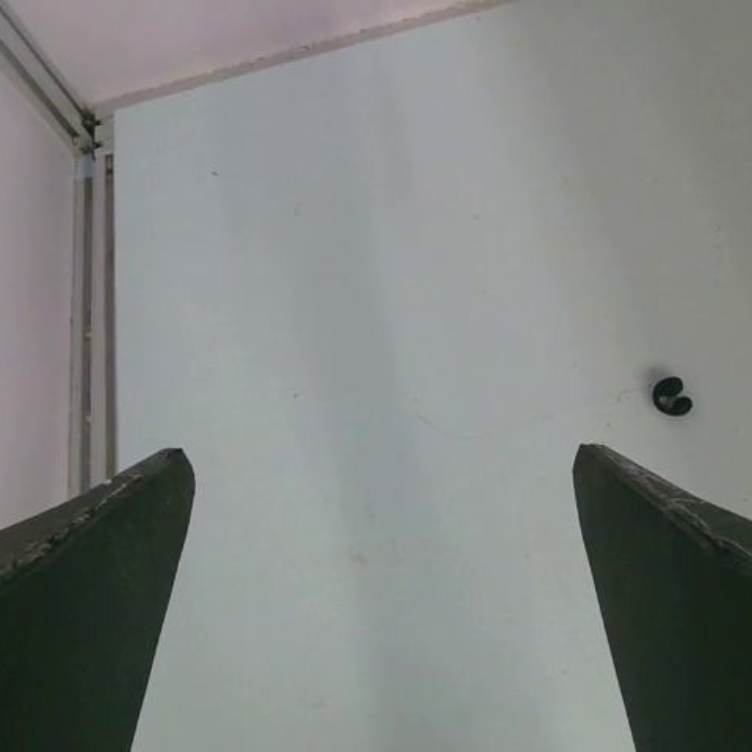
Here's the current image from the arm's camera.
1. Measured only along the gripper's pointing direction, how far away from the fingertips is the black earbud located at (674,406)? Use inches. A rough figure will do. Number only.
8
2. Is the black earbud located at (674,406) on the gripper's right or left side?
right
